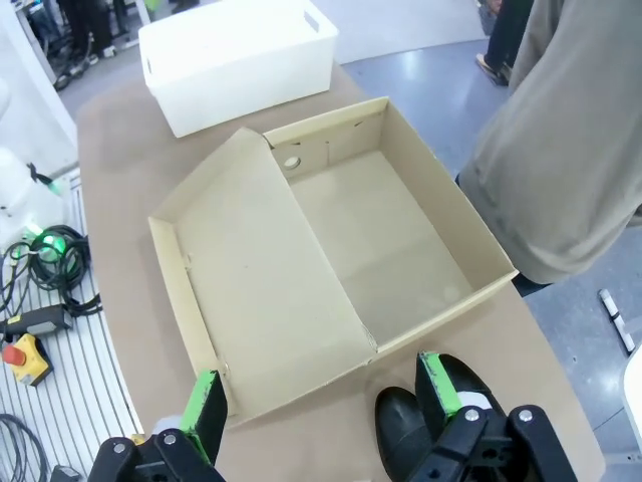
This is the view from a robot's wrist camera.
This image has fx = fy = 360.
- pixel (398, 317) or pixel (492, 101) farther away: pixel (492, 101)
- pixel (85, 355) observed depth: 598 mm
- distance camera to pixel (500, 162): 581 mm
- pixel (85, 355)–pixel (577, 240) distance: 921 mm
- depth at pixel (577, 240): 493 mm
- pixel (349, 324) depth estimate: 386 mm
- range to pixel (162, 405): 450 mm
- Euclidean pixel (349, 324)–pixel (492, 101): 2341 mm
